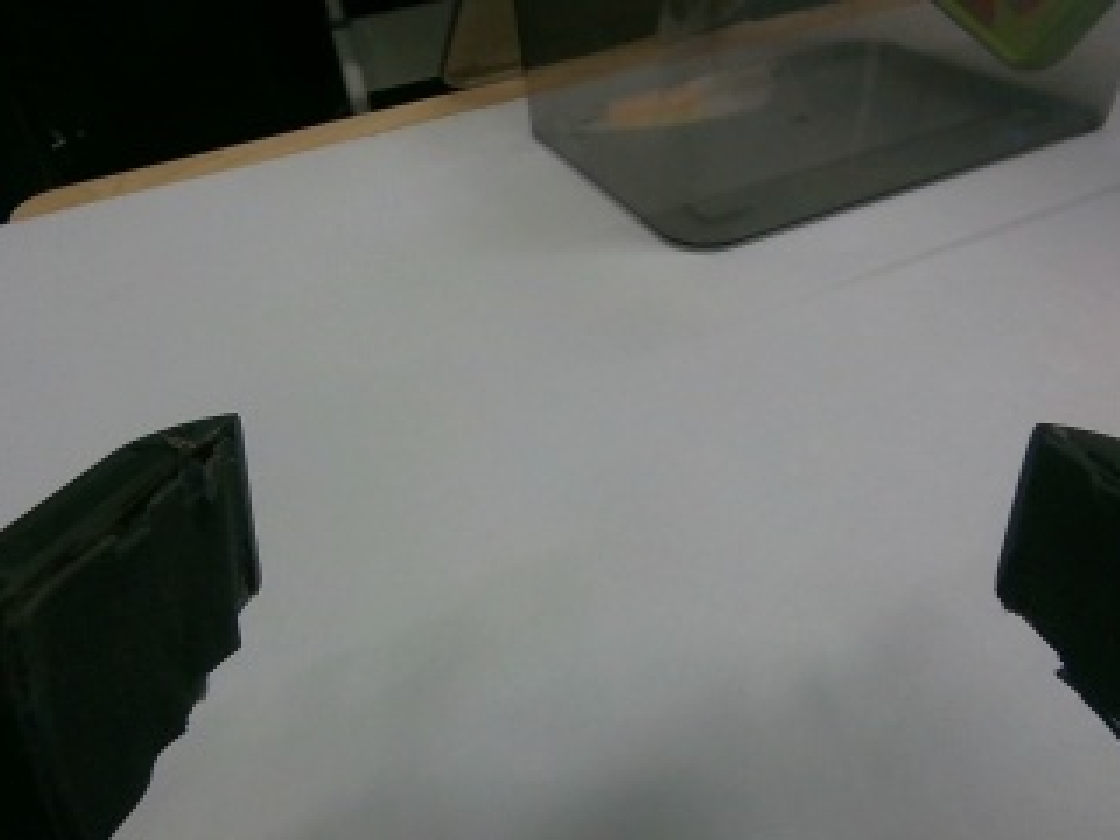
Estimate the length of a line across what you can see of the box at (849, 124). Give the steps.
True size ≈ 25.3 cm
Edges: (533, 124), (1100, 124)
Apparent size = 1100 - 533 = 567 px
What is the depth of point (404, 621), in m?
0.177
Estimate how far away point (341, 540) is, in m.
0.197
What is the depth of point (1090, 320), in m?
0.236
